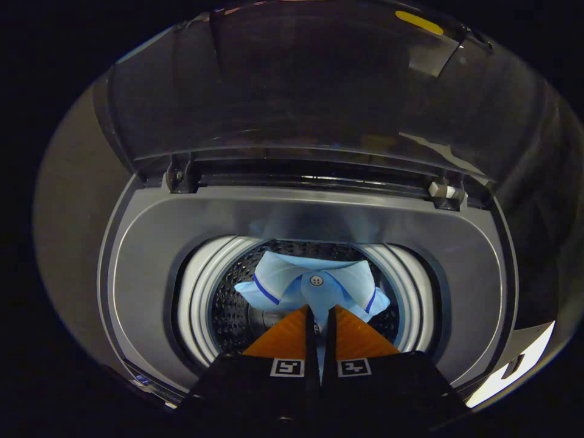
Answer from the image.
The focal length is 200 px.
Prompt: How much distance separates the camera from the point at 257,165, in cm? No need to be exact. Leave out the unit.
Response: 16

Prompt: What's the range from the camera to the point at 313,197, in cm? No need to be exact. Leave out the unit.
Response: 14

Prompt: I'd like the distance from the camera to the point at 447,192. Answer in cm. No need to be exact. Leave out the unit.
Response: 13

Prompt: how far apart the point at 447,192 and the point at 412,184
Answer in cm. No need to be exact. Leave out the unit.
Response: 4

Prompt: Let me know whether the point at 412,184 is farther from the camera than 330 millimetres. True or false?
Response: false

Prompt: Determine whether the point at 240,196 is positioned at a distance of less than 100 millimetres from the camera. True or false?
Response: false

